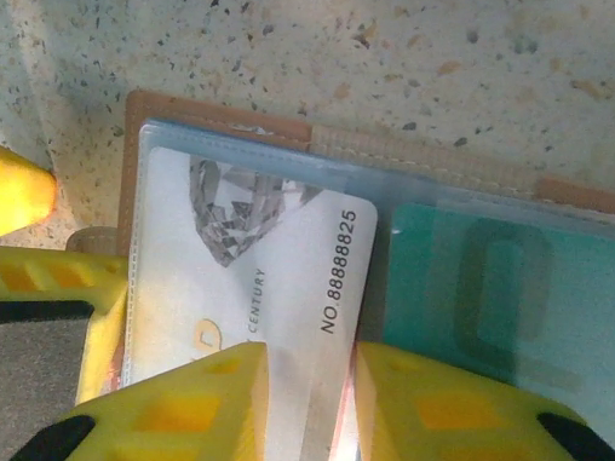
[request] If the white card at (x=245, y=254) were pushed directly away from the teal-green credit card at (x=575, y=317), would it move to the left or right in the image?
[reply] left
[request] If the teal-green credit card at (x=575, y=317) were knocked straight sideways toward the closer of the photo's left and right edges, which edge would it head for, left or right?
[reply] right
